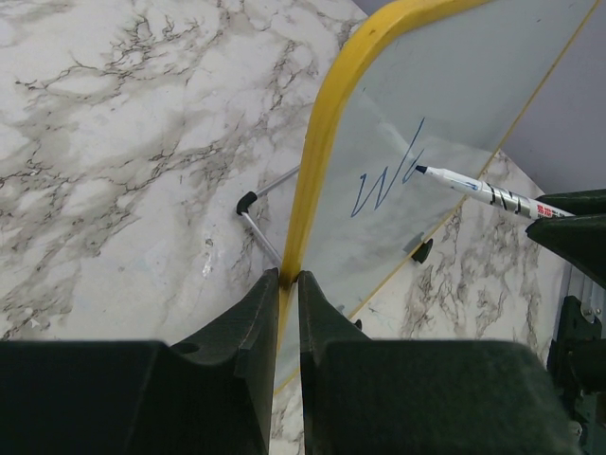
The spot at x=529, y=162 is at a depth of 64cm.
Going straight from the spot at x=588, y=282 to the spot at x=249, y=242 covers 55cm.
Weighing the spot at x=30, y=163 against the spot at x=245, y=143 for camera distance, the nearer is the spot at x=30, y=163.
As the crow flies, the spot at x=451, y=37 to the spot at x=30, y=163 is 32cm.
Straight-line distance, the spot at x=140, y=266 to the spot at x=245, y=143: 17cm.
